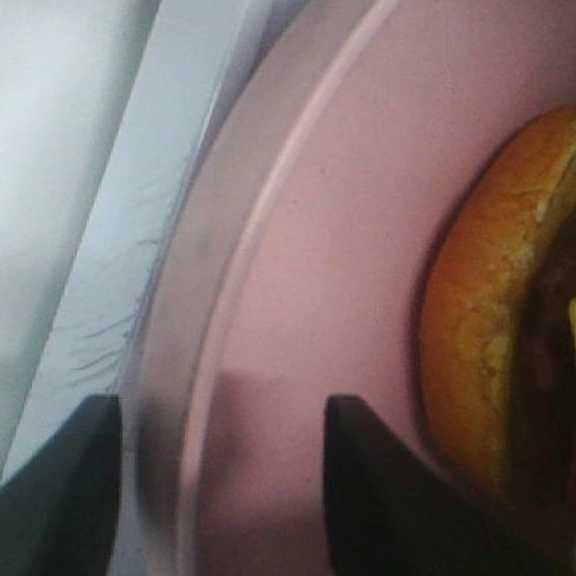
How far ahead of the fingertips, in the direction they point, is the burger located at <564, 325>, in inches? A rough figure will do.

around 3 inches

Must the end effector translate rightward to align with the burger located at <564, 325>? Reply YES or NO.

YES

